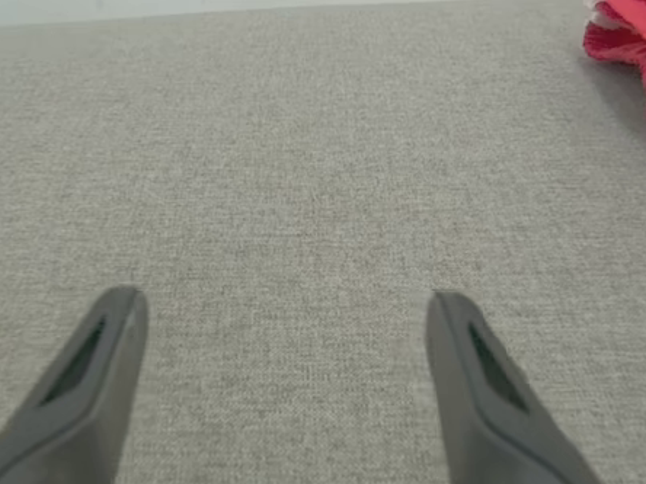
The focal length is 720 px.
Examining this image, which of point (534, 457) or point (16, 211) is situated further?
point (16, 211)

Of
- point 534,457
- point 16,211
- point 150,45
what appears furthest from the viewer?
point 150,45

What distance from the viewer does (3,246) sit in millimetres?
218

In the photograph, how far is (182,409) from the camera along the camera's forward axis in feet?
0.578

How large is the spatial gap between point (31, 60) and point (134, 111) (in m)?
0.087

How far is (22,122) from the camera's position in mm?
280

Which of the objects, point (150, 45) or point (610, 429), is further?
point (150, 45)

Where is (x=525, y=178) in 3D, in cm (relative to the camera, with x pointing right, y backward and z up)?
(6.8, -24.3, 2.1)

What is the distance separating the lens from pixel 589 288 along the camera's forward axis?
0.671ft

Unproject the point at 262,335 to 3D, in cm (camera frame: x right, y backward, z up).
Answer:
(-1.6, -19.2, -2.5)

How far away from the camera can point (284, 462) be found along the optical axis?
0.548 ft

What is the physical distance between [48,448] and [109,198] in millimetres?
166

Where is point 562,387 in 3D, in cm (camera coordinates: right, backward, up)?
(5.9, -18.2, -3.6)

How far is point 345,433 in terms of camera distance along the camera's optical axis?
0.563 feet

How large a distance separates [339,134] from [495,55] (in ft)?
0.322

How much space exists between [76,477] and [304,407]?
0.321ft

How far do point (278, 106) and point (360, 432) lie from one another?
15.1cm

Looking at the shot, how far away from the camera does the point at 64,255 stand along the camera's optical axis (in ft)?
0.703

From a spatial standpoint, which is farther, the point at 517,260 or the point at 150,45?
the point at 150,45

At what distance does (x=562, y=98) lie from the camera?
0.285 m

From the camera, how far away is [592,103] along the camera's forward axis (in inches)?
11.06

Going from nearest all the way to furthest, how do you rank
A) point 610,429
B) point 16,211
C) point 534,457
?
1. point 534,457
2. point 610,429
3. point 16,211

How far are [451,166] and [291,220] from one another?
0.061m
